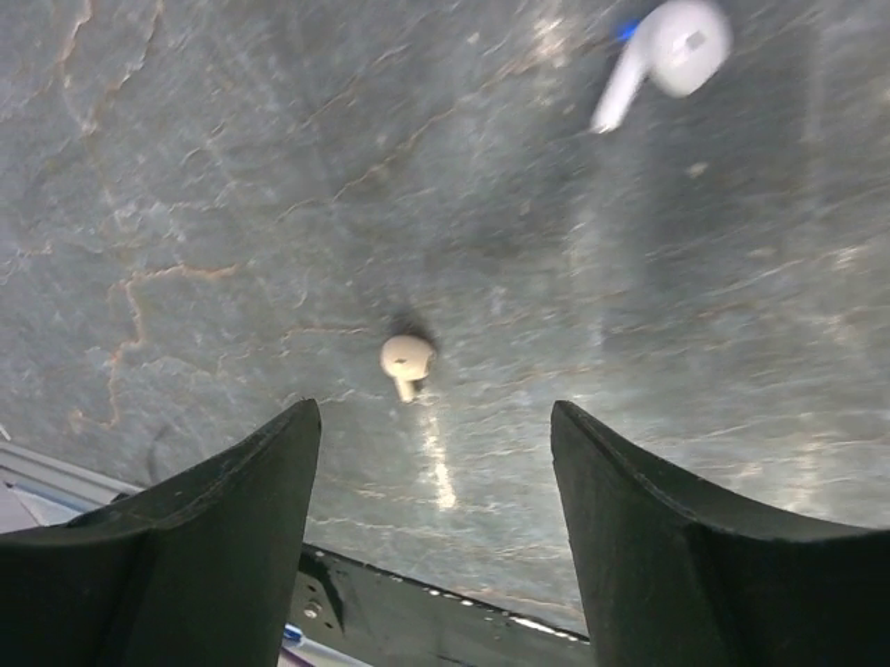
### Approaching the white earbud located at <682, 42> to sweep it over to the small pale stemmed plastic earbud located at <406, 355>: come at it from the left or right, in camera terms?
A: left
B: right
B

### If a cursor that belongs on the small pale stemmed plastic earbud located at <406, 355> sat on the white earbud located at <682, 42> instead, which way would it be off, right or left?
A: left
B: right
B

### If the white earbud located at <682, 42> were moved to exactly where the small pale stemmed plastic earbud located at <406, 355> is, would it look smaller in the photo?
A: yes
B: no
A

